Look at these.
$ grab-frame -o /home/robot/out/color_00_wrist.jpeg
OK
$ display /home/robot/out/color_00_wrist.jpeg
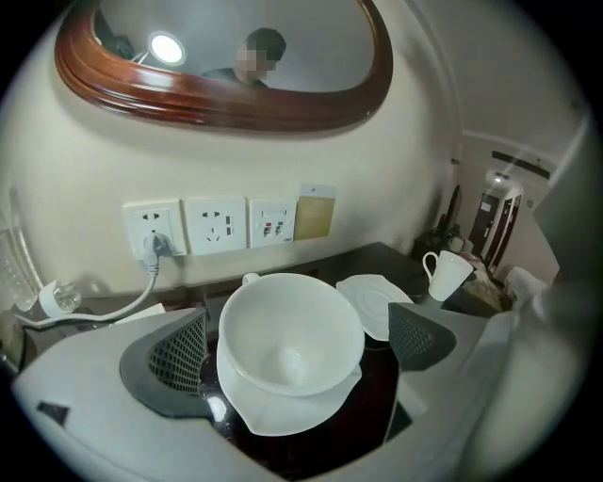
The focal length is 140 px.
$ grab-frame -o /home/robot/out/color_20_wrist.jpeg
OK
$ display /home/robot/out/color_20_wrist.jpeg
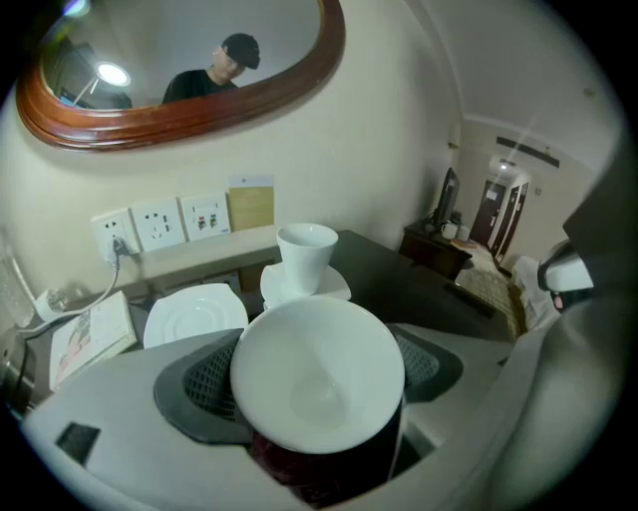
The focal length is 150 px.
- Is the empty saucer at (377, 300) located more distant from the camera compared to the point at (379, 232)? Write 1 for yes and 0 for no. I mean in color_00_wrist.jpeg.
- 0
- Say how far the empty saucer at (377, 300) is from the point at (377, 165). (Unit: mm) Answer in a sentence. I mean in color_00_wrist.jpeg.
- The 3D distance between the empty saucer at (377, 300) and the point at (377, 165) comes to 355 millimeters.
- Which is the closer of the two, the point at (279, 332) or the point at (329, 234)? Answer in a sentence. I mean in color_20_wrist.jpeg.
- Comparing the point at (279, 332) and the point at (329, 234), the smaller distance from the camera belongs to the point at (279, 332).
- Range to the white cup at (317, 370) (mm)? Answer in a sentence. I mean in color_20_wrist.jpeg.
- The range from the camera to the white cup at (317, 370) is 100 millimeters.
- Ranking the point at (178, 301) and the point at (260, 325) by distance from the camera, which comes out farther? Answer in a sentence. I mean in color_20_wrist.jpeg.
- Given the point at (178, 301) and the point at (260, 325), the farther one from the lens is the point at (178, 301).
